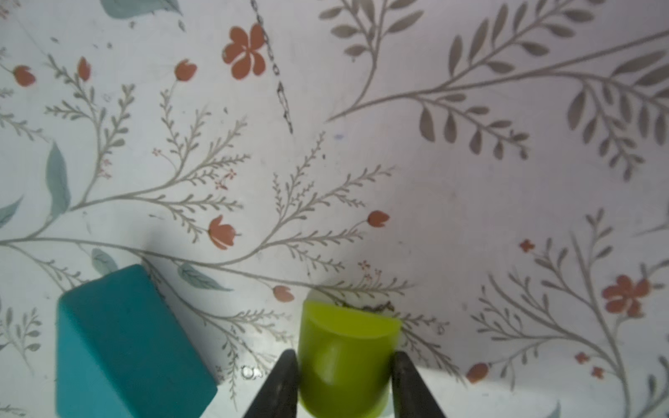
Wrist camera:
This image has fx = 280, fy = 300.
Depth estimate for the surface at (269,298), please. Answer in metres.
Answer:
0.108 metres.
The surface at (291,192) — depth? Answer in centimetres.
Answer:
10.0 centimetres.
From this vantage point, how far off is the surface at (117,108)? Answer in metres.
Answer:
0.109 metres.
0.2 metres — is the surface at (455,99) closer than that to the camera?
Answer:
Yes.
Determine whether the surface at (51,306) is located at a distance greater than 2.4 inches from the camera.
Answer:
Yes.
